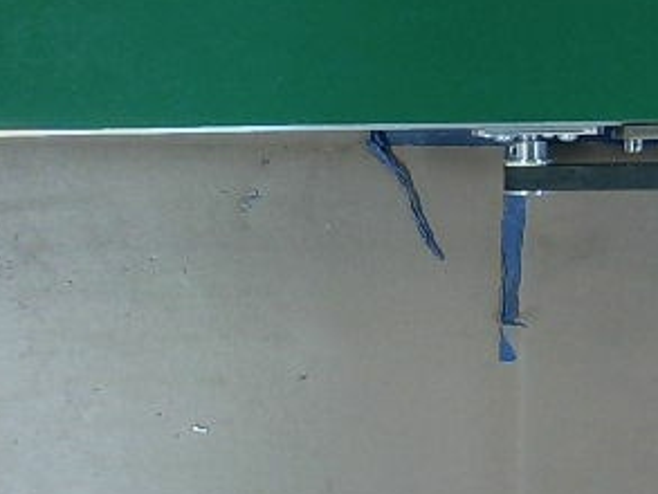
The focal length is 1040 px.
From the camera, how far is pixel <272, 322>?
47.3 cm from the camera.
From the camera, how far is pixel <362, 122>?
38.7 cm from the camera.
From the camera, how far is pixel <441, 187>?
45.8 cm from the camera.
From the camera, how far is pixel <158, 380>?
48.2 cm from the camera.
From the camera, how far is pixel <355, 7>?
38.5 cm from the camera.
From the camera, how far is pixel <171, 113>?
39.4 cm from the camera.
